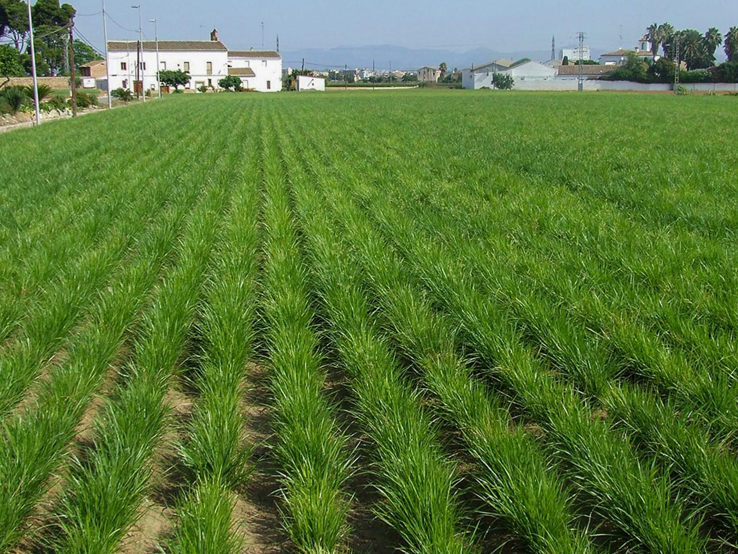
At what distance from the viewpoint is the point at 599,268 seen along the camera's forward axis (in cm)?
613

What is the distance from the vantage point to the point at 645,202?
29.3ft

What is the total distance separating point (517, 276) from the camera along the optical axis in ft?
19.7

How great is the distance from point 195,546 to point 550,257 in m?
4.75

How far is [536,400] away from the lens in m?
3.72

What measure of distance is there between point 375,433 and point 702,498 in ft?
4.95

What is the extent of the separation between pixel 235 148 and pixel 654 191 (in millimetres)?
10928

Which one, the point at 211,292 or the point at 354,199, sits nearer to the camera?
the point at 211,292

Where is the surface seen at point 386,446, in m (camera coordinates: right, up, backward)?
(0.08, -0.79, -3.37)

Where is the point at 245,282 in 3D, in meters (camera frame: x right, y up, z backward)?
(-1.03, -0.05, -6.07)

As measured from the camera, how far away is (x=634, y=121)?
23.8m

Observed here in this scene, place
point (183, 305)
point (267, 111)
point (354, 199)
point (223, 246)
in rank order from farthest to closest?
point (267, 111) → point (354, 199) → point (223, 246) → point (183, 305)

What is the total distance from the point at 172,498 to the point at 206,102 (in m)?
51.5

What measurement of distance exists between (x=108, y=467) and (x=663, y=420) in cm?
256

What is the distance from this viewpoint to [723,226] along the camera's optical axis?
7397 millimetres

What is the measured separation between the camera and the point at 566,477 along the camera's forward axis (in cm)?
311

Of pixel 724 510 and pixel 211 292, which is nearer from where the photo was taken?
pixel 724 510

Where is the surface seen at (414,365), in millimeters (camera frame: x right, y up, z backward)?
(288, -555, -4536)

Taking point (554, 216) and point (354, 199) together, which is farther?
point (354, 199)

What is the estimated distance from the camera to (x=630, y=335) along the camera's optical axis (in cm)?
447

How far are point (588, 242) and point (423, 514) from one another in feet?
15.6

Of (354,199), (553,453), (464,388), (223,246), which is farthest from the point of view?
(354,199)

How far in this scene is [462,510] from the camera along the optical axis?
9.84 ft
